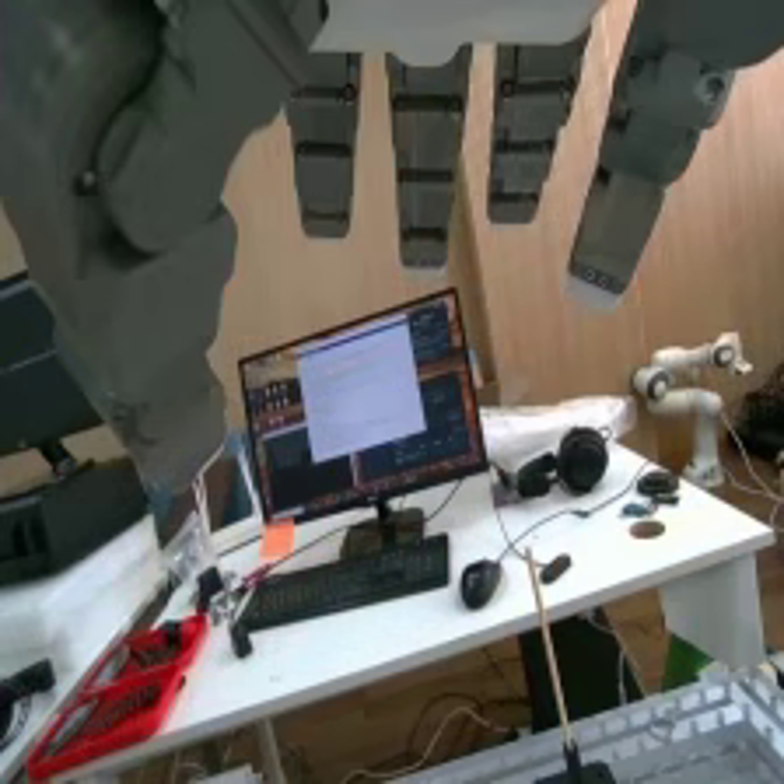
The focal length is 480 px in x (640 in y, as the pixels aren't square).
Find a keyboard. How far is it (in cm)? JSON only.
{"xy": [404, 568], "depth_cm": 94.9}
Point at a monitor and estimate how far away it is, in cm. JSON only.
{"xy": [376, 411], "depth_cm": 110.4}
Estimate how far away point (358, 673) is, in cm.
74.6
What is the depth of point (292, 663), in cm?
80.8
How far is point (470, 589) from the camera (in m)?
0.802
